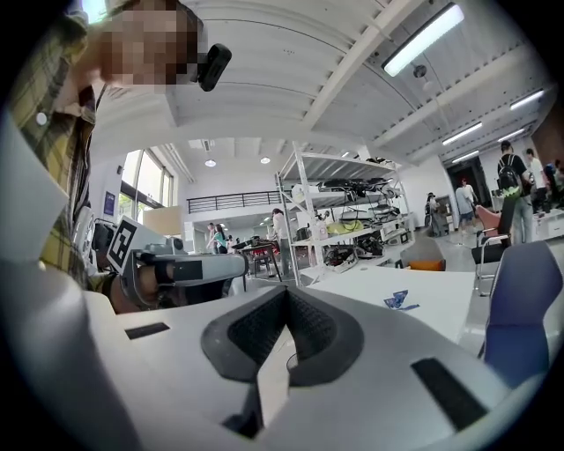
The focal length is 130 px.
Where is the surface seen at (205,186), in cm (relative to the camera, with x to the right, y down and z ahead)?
(-436.3, -181.1, 646.7)

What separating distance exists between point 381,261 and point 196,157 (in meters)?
7.900

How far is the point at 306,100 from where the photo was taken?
1558mm

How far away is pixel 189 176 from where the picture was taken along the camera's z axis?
590.9cm

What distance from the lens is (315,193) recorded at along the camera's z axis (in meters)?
1.171

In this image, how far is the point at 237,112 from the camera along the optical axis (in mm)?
1536

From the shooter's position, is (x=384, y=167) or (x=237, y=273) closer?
(x=237, y=273)

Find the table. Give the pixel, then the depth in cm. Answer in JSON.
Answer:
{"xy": [360, 285], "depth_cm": 67.1}

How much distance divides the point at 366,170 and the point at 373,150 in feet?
4.677

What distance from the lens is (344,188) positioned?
4.377ft

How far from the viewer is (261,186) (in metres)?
7.658

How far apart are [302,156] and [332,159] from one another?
0.409 meters

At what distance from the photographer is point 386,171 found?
6.273 feet

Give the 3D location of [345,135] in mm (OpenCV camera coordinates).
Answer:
(1203, -1706, 2291)

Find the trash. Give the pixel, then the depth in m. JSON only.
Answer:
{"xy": [397, 300], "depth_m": 0.394}

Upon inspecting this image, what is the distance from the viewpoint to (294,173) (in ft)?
5.258

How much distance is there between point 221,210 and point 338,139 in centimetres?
650.6

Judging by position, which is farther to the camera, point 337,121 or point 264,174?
point 264,174

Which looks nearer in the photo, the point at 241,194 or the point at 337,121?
the point at 337,121
